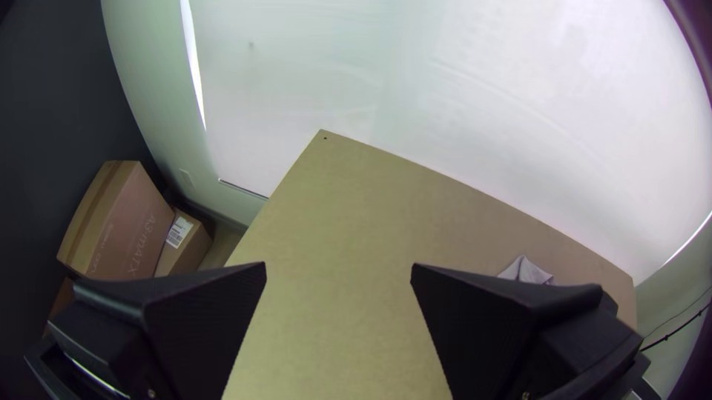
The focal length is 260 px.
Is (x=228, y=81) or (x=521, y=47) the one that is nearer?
(x=521, y=47)

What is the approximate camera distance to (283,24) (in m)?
0.410

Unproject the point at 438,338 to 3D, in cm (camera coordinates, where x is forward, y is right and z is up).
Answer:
(8.1, 3.7, -5.1)

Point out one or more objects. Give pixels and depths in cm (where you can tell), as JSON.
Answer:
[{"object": "black cable", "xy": [677, 330]}, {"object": "large cardboard box", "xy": [126, 225], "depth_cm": 72.7}, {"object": "wooden worktop", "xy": [356, 215], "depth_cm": 44.3}, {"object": "grey t-shirt", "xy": [525, 271], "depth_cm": 40.7}, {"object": "smaller cardboard box", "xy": [191, 248], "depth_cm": 108.0}, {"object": "pale wall", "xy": [334, 74], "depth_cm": 47.1}]

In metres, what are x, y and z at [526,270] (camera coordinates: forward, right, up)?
(0.409, 0.380, -0.137)

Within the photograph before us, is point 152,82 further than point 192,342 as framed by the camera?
Yes

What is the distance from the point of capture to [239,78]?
1.809 ft

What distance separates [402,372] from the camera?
0.295 m

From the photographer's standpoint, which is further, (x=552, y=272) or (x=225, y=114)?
(x=225, y=114)

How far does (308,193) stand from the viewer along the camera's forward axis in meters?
0.459

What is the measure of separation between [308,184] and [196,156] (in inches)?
26.85

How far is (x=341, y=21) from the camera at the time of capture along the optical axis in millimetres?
378

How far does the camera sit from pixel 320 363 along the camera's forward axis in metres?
0.295

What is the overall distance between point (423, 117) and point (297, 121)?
29.8 centimetres

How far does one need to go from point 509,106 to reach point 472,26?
0.166m

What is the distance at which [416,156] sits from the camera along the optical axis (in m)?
0.551

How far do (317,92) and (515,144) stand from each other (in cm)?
43.7

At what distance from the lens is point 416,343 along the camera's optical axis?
32.3 cm
